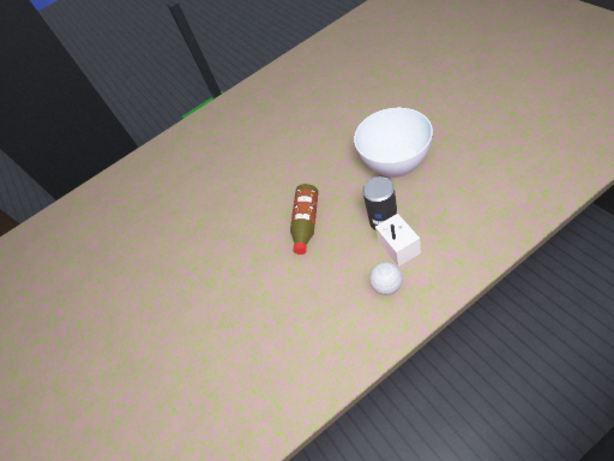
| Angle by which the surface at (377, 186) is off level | 0° |
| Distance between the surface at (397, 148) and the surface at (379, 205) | 272 mm |
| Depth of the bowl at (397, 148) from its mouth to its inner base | 88 mm |
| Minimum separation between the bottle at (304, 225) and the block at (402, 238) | 145 mm |
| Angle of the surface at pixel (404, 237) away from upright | 89° |
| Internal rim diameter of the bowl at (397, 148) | 175 mm |
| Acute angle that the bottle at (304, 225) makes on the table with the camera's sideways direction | 84° |
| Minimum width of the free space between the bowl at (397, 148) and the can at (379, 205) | 59 mm |
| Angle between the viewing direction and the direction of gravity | 38° |
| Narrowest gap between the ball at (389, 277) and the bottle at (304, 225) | 160 mm |
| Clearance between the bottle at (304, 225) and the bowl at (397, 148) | 127 mm |
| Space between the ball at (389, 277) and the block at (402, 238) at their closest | 19 mm |
